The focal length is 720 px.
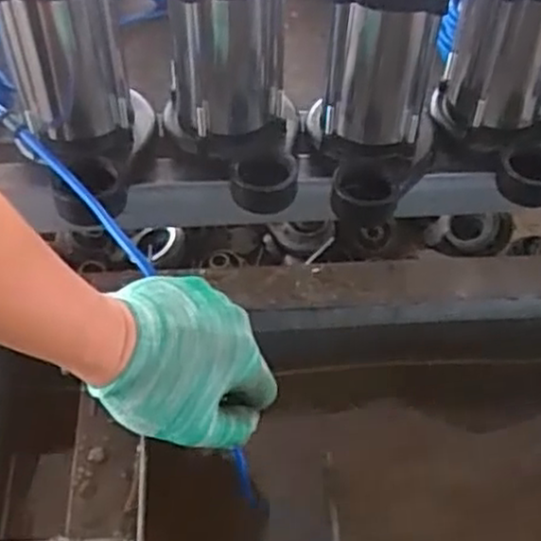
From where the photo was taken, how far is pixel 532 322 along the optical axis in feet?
1.977

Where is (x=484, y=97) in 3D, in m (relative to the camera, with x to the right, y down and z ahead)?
(0.186, -0.150, 0.601)

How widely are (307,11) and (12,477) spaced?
1.833 feet

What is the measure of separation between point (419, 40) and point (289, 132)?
0.154m

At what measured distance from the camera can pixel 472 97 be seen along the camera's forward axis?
0.614m

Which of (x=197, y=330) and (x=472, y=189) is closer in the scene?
(x=197, y=330)

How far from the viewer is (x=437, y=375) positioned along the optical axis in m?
0.671

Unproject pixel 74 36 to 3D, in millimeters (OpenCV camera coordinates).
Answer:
(-146, -175, 532)

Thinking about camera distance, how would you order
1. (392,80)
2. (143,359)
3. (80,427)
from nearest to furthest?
1. (143,359)
2. (80,427)
3. (392,80)

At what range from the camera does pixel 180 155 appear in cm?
62.5

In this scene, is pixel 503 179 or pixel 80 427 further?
pixel 503 179

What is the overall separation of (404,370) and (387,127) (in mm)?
227

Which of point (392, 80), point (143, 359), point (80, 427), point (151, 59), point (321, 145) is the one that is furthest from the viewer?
point (151, 59)

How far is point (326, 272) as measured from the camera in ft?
1.887

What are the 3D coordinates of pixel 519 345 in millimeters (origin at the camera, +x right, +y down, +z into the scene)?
(222, 67, 632)

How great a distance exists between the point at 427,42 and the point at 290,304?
227 mm

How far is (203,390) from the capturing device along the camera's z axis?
44.3cm

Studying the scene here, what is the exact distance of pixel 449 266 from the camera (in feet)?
1.874

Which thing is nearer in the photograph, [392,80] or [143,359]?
[143,359]

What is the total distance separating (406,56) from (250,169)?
16.2 cm

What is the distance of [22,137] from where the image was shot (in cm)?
58.9

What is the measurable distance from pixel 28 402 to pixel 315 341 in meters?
0.273

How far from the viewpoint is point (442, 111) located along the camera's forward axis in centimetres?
66.3
